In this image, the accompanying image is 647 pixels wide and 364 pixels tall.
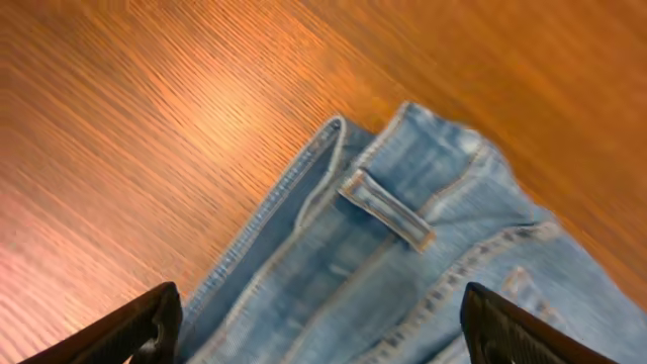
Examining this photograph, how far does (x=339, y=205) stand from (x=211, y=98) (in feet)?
0.334

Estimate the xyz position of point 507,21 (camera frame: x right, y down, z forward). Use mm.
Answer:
(128, -113, 227)

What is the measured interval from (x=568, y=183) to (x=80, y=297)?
1.058ft

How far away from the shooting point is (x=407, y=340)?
20.7cm

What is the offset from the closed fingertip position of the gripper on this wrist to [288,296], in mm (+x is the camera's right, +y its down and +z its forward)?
(-21, 36, 105)

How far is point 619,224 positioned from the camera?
234 millimetres

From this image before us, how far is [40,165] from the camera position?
0.608 ft

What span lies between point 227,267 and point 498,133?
0.198 meters

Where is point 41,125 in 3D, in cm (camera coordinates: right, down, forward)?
(-16.2, -3.3, 18.6)

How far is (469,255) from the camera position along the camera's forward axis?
0.215 m

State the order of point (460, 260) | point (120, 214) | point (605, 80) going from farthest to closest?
point (605, 80) → point (460, 260) → point (120, 214)

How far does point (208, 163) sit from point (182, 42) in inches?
2.94

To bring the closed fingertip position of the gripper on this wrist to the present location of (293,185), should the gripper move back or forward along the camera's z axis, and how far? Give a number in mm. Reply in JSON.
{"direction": "forward", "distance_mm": 109}

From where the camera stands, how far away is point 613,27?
23.8 cm

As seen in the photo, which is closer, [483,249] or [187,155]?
[187,155]

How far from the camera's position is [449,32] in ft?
0.726

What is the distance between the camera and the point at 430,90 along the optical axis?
218mm

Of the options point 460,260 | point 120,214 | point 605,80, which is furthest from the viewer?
point 605,80

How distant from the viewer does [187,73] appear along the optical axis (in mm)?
198

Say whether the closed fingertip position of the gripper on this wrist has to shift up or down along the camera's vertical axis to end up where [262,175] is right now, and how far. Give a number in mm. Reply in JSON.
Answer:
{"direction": "up", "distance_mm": 38}

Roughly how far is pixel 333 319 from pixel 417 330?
0.179 feet

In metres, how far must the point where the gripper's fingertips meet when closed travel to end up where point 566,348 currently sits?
0.058

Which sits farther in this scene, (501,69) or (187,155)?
(501,69)

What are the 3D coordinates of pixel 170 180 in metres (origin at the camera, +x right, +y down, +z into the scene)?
(-0.092, -0.002, 0.195)

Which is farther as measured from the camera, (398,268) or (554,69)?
(554,69)

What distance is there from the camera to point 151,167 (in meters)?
0.193

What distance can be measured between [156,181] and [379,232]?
139 millimetres
